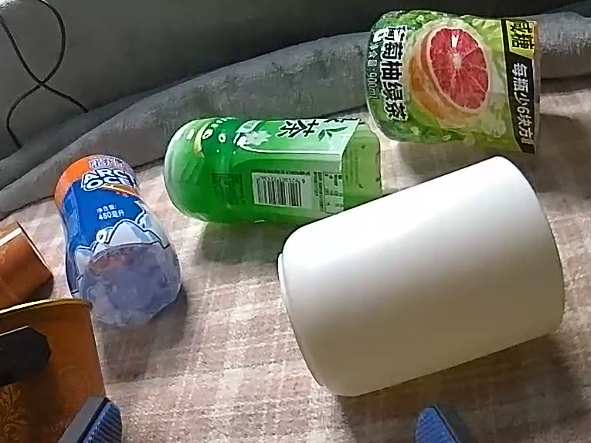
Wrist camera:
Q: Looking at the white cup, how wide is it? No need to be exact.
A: About 7 centimeters.
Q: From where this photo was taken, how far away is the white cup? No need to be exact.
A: About 15 centimeters.
